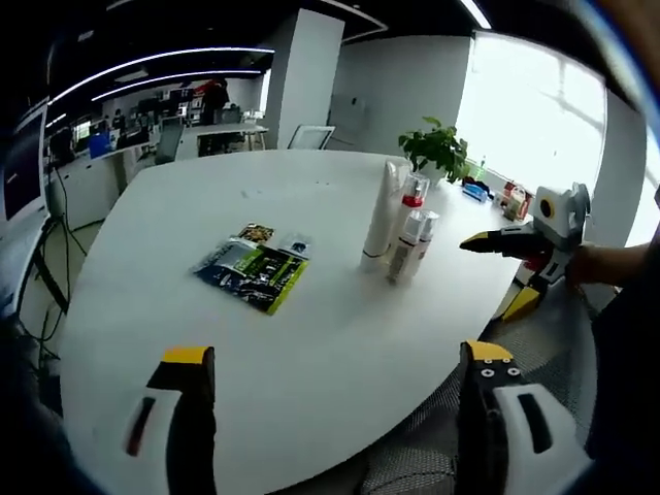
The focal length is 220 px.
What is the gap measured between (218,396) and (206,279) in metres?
0.18

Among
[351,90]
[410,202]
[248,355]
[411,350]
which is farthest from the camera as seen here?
[351,90]

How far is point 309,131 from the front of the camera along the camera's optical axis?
3.960 feet

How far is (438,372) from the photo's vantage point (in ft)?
0.71

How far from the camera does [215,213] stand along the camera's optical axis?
0.44 metres

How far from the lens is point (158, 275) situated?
26.3 centimetres

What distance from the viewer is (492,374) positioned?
6.0 cm

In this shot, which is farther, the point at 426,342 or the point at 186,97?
the point at 186,97

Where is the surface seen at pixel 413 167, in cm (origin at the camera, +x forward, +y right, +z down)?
(96.3, 38.6, -38.7)

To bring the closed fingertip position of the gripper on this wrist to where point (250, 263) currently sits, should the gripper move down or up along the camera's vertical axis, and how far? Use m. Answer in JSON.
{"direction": "up", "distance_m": 0.024}

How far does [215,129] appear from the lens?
2.07 meters

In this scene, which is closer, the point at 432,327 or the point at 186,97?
the point at 432,327

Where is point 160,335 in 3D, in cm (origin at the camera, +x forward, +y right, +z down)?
(18.9, -21.7, 11.1)

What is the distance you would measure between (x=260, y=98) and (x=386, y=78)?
3.56 m

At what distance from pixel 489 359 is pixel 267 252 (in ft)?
1.13

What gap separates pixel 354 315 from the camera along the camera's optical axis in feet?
0.93

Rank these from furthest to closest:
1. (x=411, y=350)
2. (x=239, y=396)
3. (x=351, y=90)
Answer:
(x=351, y=90), (x=411, y=350), (x=239, y=396)

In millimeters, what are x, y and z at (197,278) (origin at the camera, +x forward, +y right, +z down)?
(281, -207, 49)

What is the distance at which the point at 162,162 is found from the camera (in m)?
1.39

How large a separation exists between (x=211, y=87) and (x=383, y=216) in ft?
14.89

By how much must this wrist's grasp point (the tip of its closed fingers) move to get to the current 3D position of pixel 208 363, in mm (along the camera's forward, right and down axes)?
(-42, -59, 6)

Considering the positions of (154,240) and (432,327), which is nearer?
(432,327)

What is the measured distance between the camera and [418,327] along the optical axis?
277mm

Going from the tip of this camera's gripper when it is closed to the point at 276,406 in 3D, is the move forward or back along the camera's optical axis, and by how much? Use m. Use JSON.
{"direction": "forward", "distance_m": 0.042}

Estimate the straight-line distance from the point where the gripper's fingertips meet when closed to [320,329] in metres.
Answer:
0.14

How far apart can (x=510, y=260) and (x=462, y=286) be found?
1.034 feet

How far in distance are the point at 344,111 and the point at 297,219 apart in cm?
347.1
